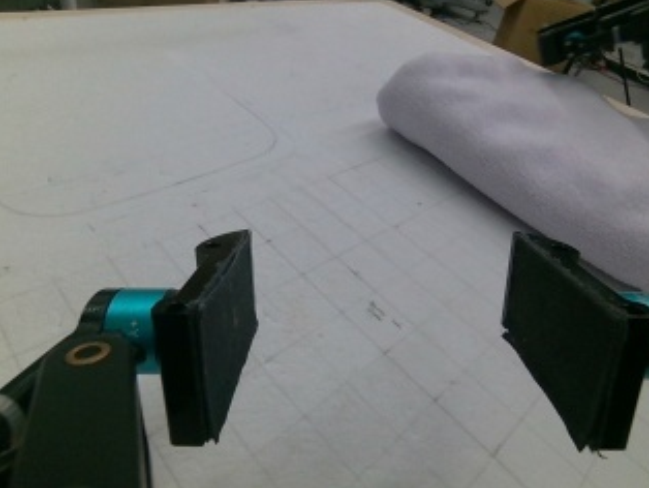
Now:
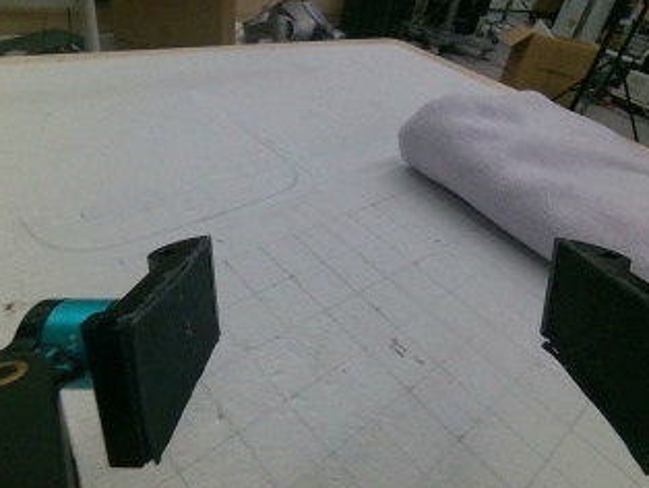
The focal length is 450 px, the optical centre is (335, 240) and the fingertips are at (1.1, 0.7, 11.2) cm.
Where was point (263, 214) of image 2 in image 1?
[240, 177]
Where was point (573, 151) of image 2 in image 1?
[553, 112]
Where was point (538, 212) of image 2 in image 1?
[516, 177]
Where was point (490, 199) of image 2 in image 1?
[469, 164]
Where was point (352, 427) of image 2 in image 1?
[327, 389]
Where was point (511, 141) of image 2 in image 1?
[491, 103]
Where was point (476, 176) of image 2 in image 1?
[454, 141]
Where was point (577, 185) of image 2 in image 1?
[557, 146]
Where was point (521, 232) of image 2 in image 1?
[501, 197]
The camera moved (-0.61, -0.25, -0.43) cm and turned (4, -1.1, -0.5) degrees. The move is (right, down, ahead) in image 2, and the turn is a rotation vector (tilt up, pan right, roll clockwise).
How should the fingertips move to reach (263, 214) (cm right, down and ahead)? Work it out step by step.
Match in image 1: (240, 177)
Lens distortion: small
With the camera's turn undone = (240, 177) rotated by (-4, 1.1, 0.5) degrees = (250, 208)
Disparity in x = 250 - 263 = -13 px
Pixels from centre = 250 - 335 = -85 px
Depth = (focal length * move right - pixels from centre * move ahead) / disparity = (450 * (-0.61) - (-85) * (-0.43)) / (-13) = (-274.5 - 36.55) / (-13) = -311.05 / (-13) = 23.9 cm
Right of the camera = (x - centre x) * depth / focal length = (263 - 335) * 23.9 / 450 = -3.8 cm
Down from the camera = (y - centre y) * depth / focal length = (214 - 240) * 23.9 / 450 = -1.4 cm
From the fingertips = (right, down, depth) - fingertips = (-3.8, -1.4, 23.9) - (1.1, 0.7, 11.2) = (-4.9, -2.1, 12.7) cm
Is that point where the fingertips would close? no
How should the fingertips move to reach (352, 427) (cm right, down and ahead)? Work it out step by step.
Match in image 1: (327, 389)
Lens distortion: small
With the camera's turn undone = (327, 389) rotated by (-4, 1.1, 0.5) degrees = (334, 425)
Disparity in x = 334 - 352 = -18 px
Pixels from centre = 334 - 335 = -1 px
Depth = (focal length * move right - pixels from centre * move ahead) / disparity = (450 * (-0.61) - (-1) * (-0.43)) / (-18) = (-274.5 - 0.43) / (-18) = -274.93 / (-18) = 15.3 cm
Right of the camera = (x - centre x) * depth / focal length = (352 - 335) * 15.3 / 450 = 0.6 cm
Down from the camera = (y - centre y) * depth / focal length = (427 - 240) * 15.3 / 450 = 6.4 cm
From the fingertips = (right, down, depth) - fingertips = (0.6, 6.4, 15.3) - (1.1, 0.7, 11.2) = (-0.5, 5.7, 4.1) cm
Is that point where the fingertips would close? no
